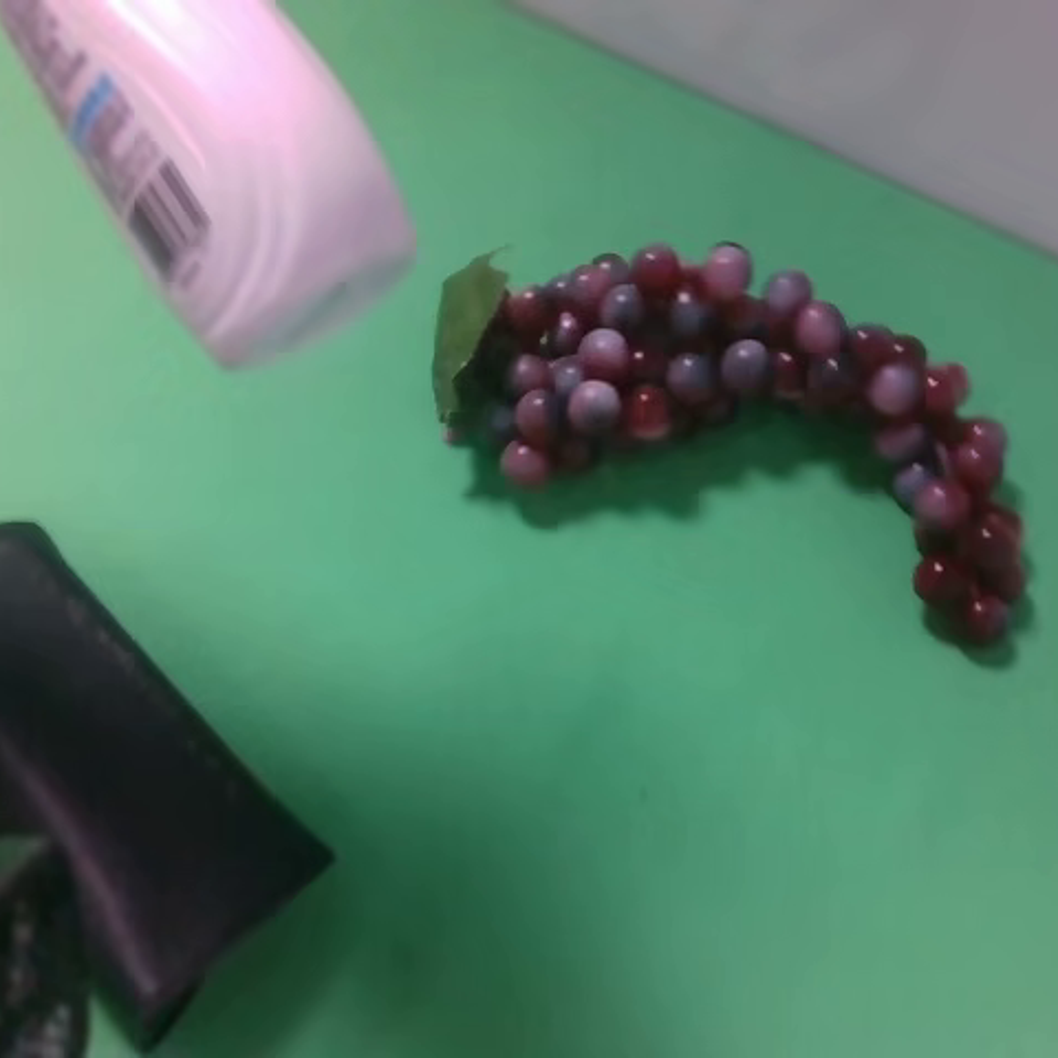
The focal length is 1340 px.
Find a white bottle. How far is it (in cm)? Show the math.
Pixel: (232, 155)
Edge pixels: (106, 199), (326, 69)
Size in the image = sqrt((326 - 106)^2 + (199 - 69)^2) = 256 px
Real size: about 3.8 cm
Distance from the camera = focal length * real size / size in the image = 1340 * 3.8 / 256 = 19.9 cm
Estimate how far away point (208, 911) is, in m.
0.367
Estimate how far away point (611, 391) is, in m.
0.466
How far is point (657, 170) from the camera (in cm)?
59.6
